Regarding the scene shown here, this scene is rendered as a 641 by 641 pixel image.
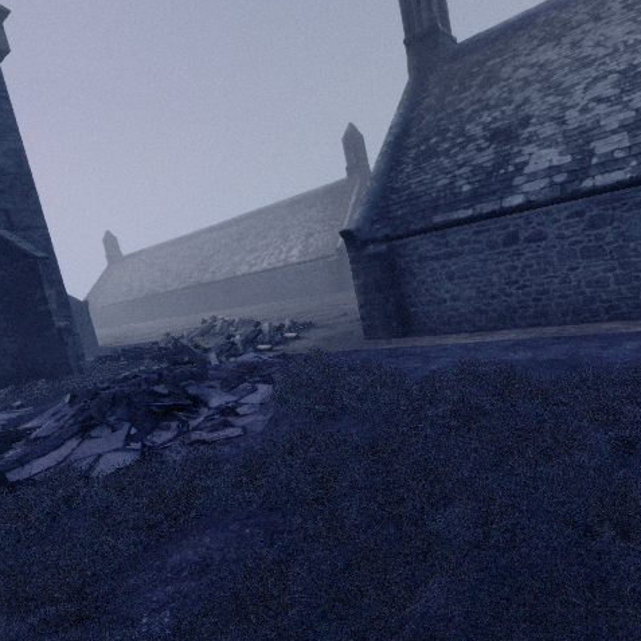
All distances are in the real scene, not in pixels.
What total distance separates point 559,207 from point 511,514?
26.8 ft

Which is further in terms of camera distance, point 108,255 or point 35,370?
point 108,255

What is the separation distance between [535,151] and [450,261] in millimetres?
3210

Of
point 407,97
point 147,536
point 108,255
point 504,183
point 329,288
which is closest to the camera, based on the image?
point 147,536

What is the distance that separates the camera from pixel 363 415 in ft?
22.8

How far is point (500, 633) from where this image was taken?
2407 mm

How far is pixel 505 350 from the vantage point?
8.89 meters

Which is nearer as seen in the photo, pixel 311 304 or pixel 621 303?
pixel 621 303

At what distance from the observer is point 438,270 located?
1142cm

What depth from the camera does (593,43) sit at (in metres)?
11.5

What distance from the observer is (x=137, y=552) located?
4125 mm

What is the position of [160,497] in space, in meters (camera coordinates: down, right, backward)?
(1.93, -1.74, -4.65)

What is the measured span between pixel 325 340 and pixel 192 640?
11522 millimetres

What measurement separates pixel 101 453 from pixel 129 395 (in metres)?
1.87

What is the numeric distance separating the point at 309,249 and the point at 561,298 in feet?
85.1

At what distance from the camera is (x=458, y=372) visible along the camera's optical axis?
7.39 m

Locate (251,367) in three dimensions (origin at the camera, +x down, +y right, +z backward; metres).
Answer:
(1.18, -1.72, -10.71)

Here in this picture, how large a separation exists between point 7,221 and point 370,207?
50.0ft

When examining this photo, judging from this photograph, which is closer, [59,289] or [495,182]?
[495,182]

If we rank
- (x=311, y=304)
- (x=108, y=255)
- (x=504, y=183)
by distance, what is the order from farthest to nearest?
1. (x=108, y=255)
2. (x=311, y=304)
3. (x=504, y=183)

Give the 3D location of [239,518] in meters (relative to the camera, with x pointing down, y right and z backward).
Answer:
(2.19, -0.89, -4.73)

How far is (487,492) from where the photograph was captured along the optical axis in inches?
142

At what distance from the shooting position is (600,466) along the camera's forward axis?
406cm
